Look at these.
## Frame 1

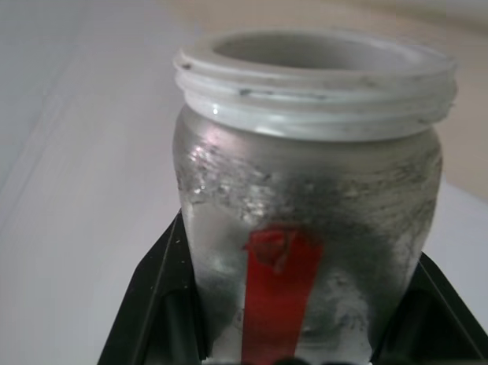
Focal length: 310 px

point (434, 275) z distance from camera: 0.064m
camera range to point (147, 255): 0.064m
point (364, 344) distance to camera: 0.063m
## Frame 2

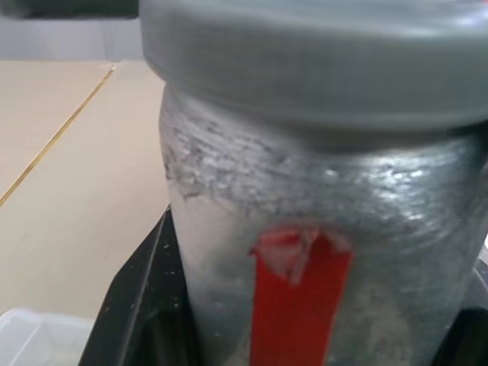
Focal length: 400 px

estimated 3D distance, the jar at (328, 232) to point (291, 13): 0.029m
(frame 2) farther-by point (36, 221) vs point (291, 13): 0.256m
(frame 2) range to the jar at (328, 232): 0.055m
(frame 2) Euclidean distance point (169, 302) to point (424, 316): 0.037m
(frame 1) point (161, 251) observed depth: 0.065m
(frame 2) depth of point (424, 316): 0.057m
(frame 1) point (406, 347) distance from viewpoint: 0.063m
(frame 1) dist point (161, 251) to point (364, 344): 0.046m
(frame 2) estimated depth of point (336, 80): 0.047m
